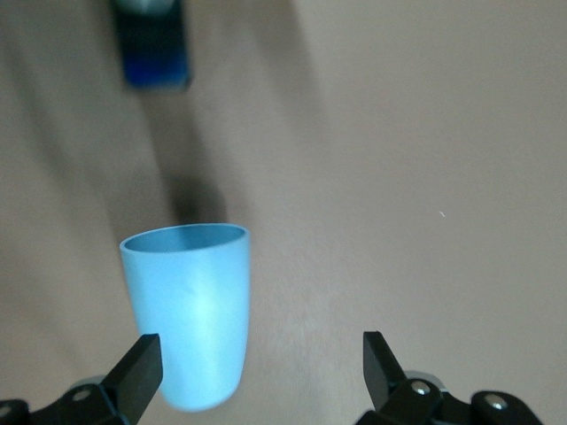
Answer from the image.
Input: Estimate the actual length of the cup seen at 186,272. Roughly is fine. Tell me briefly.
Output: I'd say 12 centimetres.
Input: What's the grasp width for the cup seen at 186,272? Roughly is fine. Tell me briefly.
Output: It measures about 6 centimetres.
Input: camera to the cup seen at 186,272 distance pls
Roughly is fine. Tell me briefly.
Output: It's 17 centimetres away.
